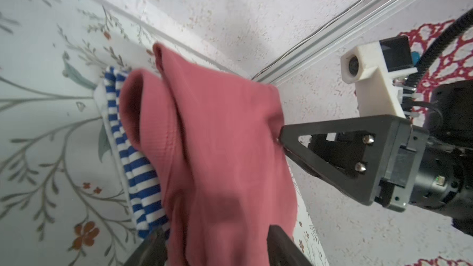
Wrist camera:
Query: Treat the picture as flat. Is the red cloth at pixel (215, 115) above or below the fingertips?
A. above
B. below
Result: A
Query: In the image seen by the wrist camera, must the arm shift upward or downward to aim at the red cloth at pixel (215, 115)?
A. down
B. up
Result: B
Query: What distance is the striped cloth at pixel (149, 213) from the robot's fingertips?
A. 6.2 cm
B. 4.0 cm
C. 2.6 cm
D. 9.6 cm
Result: B
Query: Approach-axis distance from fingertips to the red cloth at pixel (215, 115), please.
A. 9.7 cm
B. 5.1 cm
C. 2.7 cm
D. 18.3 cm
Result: B
